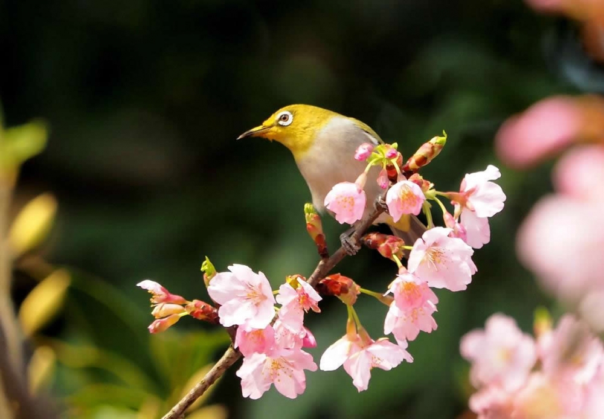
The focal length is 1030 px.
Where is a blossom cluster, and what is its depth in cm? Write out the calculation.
Location: (404, 296)
Edge pixels: (238, 372), (497, 175)
Apparent size = √((497 − 238)² + (372 − 175)²) = 325 px
True size ≈ 10.1 cm
Depth = focal length × true size ÷ apparent size = 1030 × 10.1 ÷ 325 = 32.0 cm
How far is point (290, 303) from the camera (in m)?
0.312
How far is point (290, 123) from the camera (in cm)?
41.5
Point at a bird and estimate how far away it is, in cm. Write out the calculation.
Location: (331, 159)
Edge pixels: (279, 110), (415, 238)
Apparent size = √((415 − 279)² + (238 − 110)²) = 187 px
True size ≈ 7.6 cm
Depth = focal length × true size ÷ apparent size = 1030 × 7.6 ÷ 187 = 41.9 cm
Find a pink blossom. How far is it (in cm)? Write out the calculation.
Location: (363, 357)
Edge pixels: (321, 359), (410, 354)
Apparent size = √((410 − 321)² + (359 − 354)²) = 89 px
True size ≈ 2.9 cm
Depth = focal length × true size ÷ apparent size = 1030 × 2.9 ÷ 89 = 33.6 cm
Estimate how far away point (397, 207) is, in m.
0.308
